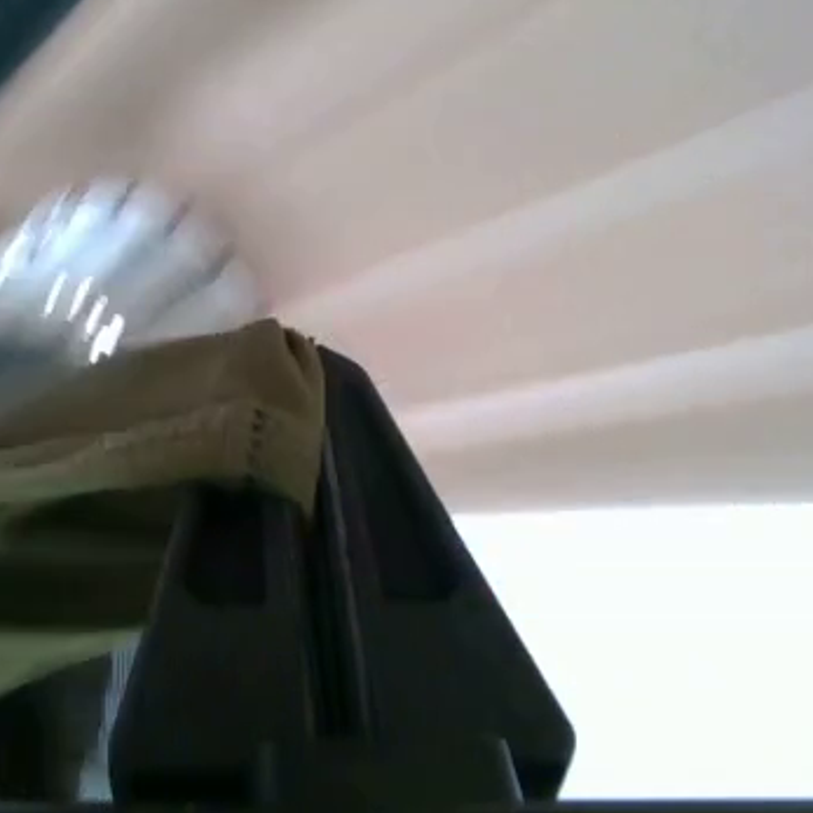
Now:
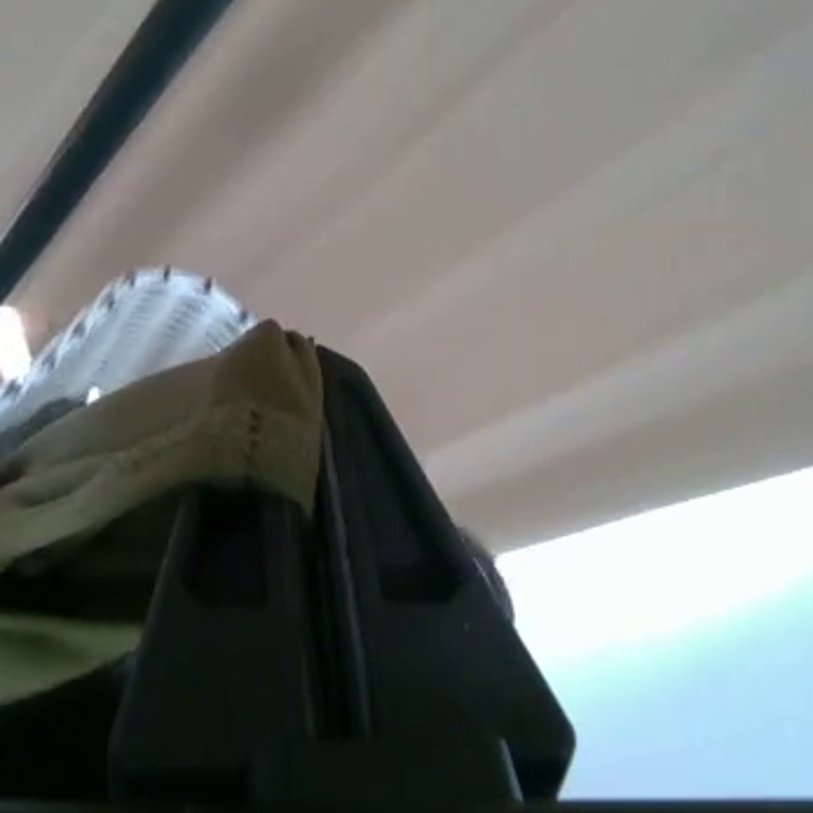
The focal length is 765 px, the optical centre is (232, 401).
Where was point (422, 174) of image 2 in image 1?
[469, 117]
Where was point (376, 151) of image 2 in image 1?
[417, 79]
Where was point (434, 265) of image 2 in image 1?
[457, 222]
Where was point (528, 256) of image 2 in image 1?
[570, 230]
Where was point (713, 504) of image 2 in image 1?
[704, 525]
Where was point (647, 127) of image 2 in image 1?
[762, 107]
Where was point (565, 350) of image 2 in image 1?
[582, 333]
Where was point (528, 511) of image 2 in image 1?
[503, 493]
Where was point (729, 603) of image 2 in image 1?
[698, 631]
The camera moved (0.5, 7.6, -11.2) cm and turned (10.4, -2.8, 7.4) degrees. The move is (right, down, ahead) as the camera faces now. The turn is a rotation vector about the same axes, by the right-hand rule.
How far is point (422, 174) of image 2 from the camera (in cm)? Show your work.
In image 1: (469, 117)
Lens distortion: small
Without the rotation = (469, 117) rotated by (-10.4, 2.8, -7.4) degrees = (468, 234)
Shift in y = 234 - 174 = 60 px
Pixels from centre = 234 - 401 = -167 px
Depth = (focal length × move down - pixels from centre × move ahead) / shift = (765 × 7.6 - (-167) × (-11.2)) / 60 = (5814 - 1870.4) / 60 = 3943.6 / 60 = 65.7 cm
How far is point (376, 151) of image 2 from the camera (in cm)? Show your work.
In image 1: (417, 79)
Lens distortion: small
Without the rotation = (417, 79) rotated by (-10.4, 2.8, -7.4) degrees = (412, 207)
Shift in y = 207 - 151 = 56 px
Pixels from centre = 207 - 401 = -194 px
Depth = (focal length × move down - pixels from centre × move ahead) / shift = (765 × 7.6 - (-194) × (-11.2)) / 56 = (5814 - 2172.8) / 56 = 3641.2 / 56 = 65.0 cm
